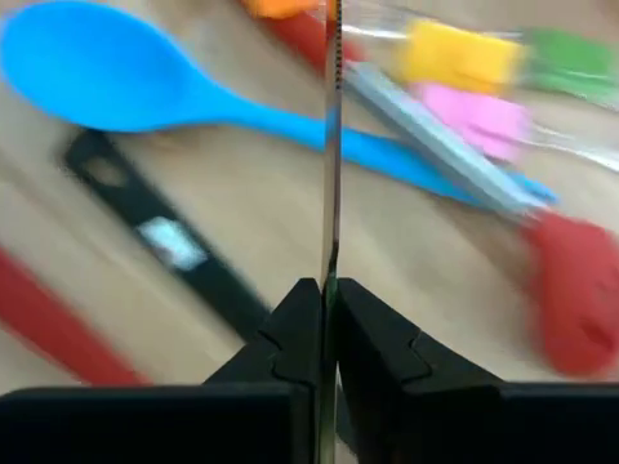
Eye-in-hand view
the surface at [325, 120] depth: 21.6 cm
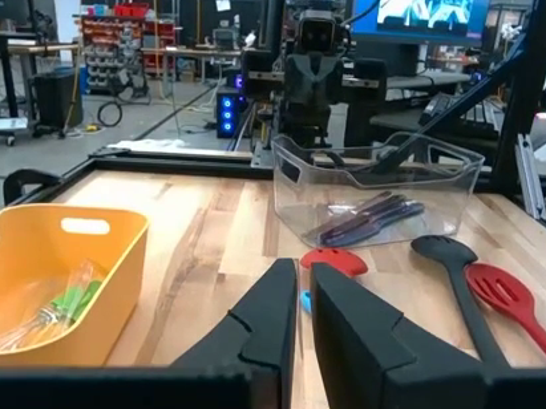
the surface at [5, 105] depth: 358.2 cm
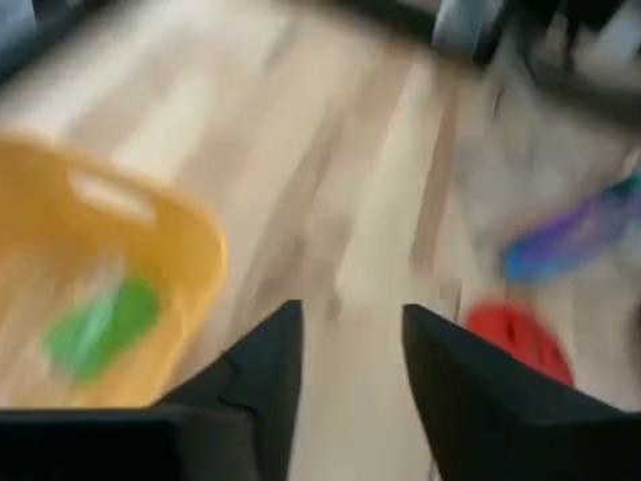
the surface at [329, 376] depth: 28.4 cm
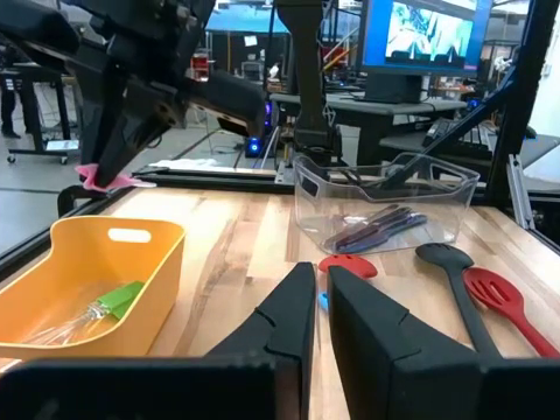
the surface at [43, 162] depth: 338.9 cm
